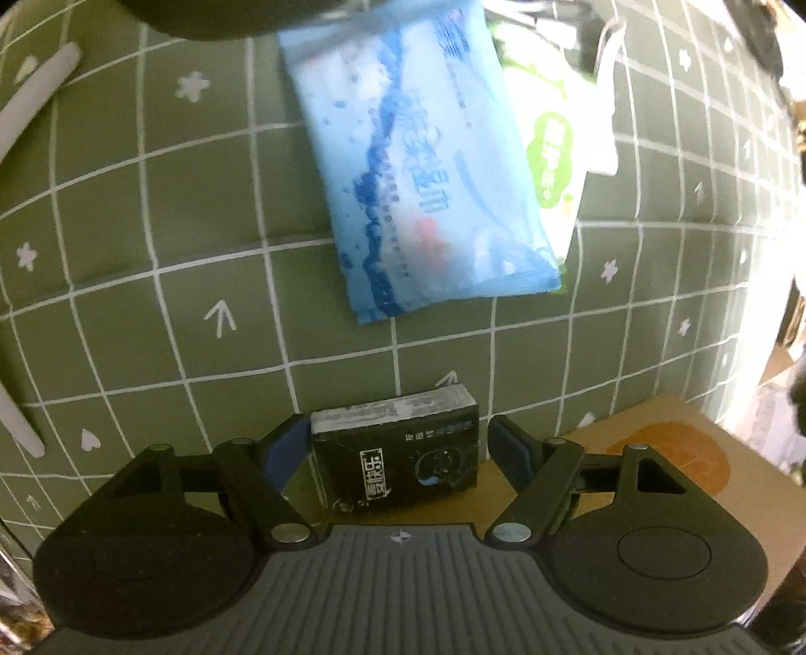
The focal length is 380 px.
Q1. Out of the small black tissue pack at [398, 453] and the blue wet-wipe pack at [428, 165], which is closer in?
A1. The blue wet-wipe pack.

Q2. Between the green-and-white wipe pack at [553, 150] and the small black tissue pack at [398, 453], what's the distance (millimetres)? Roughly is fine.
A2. 138 mm.

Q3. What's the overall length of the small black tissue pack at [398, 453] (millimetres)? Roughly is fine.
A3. 71 mm.

